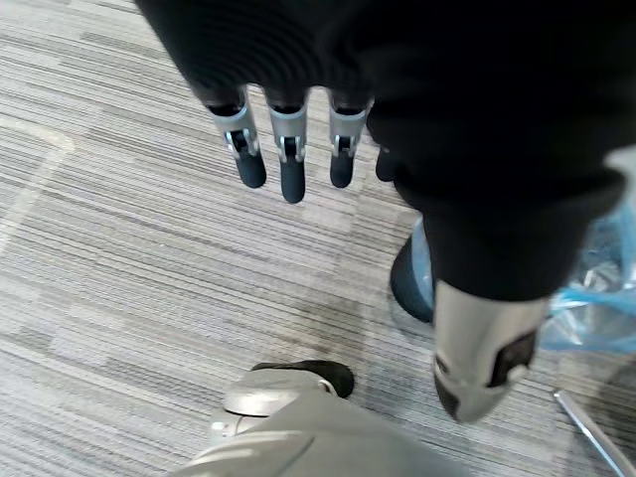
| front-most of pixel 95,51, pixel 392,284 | pixel 392,284 |
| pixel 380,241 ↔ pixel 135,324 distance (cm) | 46.2 |
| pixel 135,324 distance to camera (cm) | 51.7 |
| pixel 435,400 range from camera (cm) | 51.8 |
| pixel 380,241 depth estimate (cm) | 59.5 |
